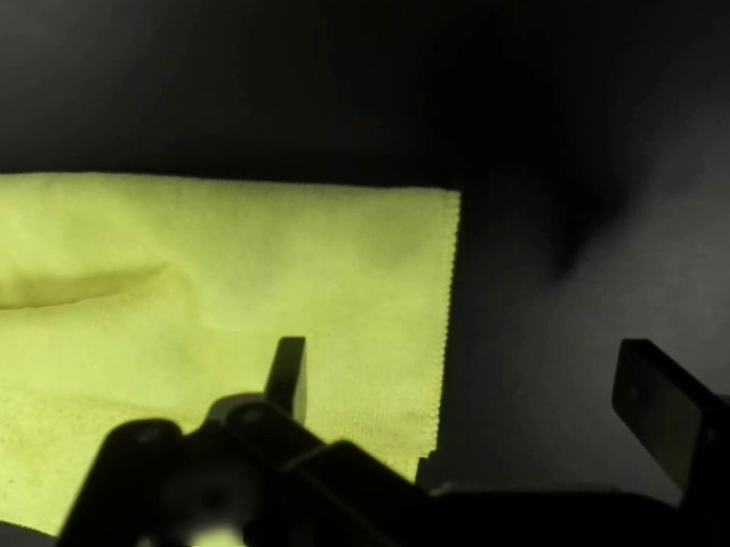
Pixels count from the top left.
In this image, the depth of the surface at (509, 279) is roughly 20 centimeters.
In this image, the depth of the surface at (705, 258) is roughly 18 centimeters.
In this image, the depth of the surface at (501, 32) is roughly 17 centimeters.
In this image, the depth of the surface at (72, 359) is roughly 22 centimeters.
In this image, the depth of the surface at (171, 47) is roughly 19 centimeters.
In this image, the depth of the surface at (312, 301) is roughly 20 centimeters.
